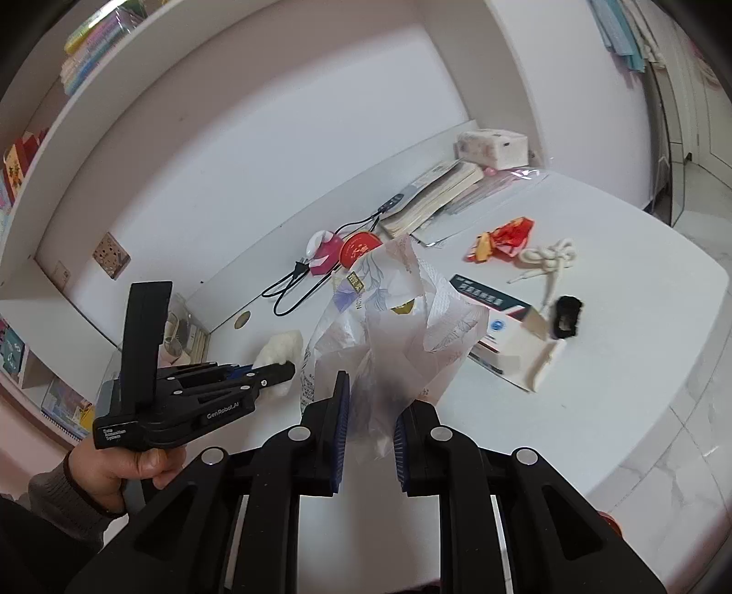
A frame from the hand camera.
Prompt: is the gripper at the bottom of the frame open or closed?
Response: partly open

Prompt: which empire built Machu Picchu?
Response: the Inca Empire

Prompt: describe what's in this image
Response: A black gripper is at a cluttered white desk with a crumpled translucent bag in front of it, while a hand on the left holds a second black gripper device.

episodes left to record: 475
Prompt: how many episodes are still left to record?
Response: 475 episodes

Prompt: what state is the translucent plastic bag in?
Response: It is crumpled.

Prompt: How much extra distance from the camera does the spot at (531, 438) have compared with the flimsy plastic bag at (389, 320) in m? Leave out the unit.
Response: 0.076

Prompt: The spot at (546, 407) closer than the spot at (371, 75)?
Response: Yes.

